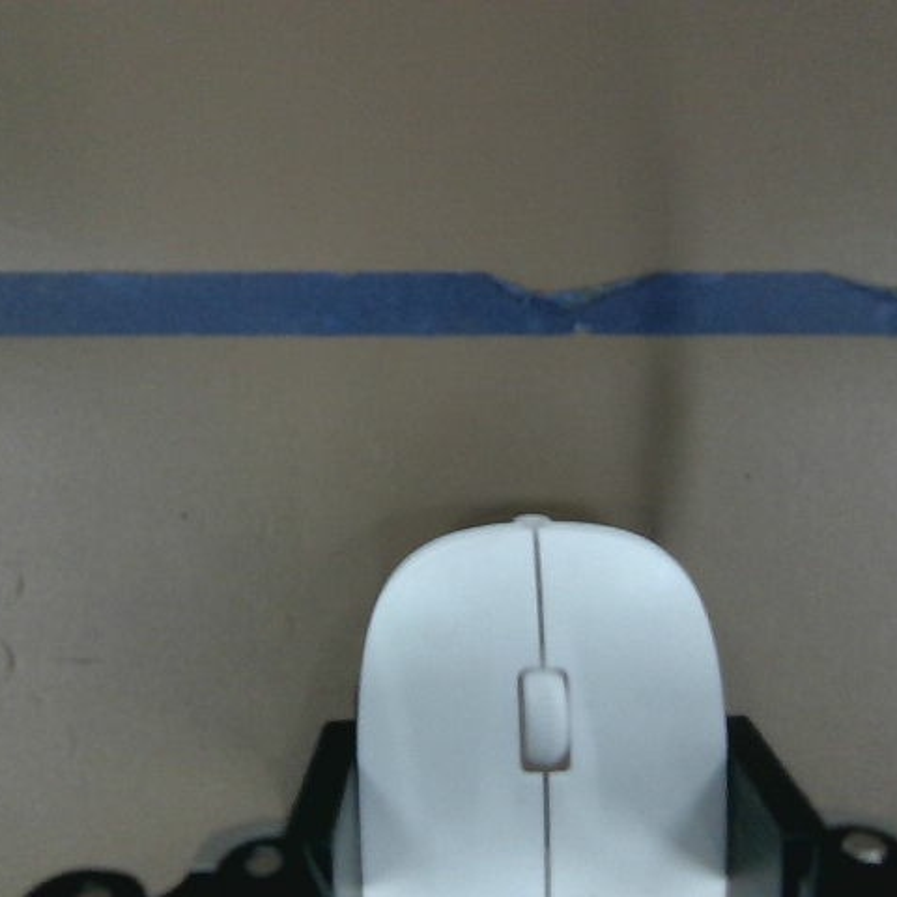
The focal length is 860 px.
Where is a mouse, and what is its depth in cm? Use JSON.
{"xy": [542, 724], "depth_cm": 13.1}
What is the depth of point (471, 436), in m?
0.14
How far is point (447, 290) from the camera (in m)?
0.14
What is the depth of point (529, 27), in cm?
13.0
